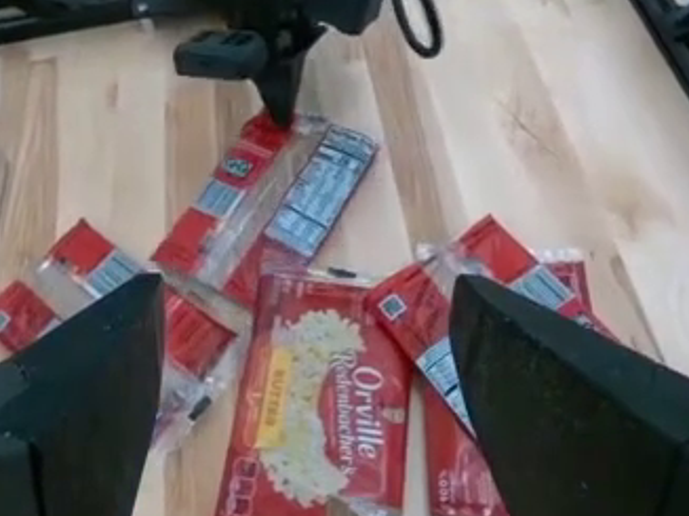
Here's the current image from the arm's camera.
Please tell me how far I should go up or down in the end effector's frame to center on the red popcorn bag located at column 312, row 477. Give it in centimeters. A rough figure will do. Down: 24 cm.
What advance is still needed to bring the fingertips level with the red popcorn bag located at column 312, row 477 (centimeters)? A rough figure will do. About 21 cm.
